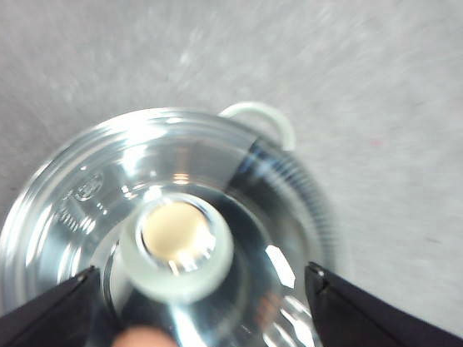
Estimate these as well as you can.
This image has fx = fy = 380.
Prompt: Would a 6.1 in advance of the TCP along its approach vector fall short of the knob seen at column 177, row 248? Answer in JSON.
Response: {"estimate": false}

Prompt: If I wanted my jaws lined up with the knob seen at column 177, row 248, how far would I slide sideways? Answer in inches. Answer in JSON. Positive means left.
Response: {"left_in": 0.6}

